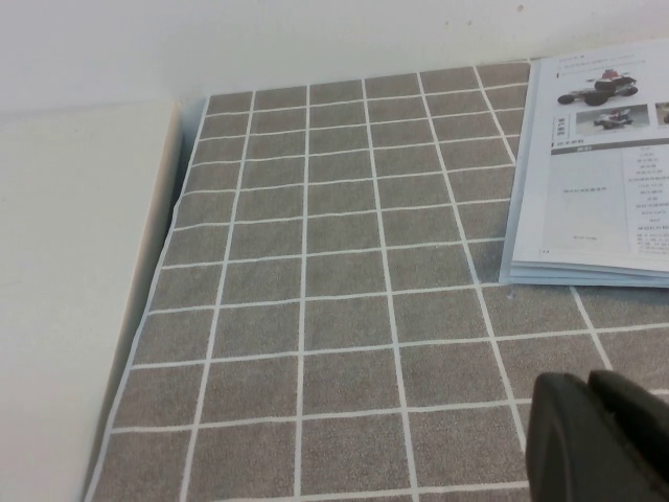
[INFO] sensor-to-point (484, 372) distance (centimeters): 31.4
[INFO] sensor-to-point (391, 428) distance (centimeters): 29.4
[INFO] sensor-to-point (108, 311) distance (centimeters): 37.3
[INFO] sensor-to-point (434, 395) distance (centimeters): 30.6
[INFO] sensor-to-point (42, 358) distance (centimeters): 34.9
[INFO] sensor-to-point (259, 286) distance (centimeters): 37.8
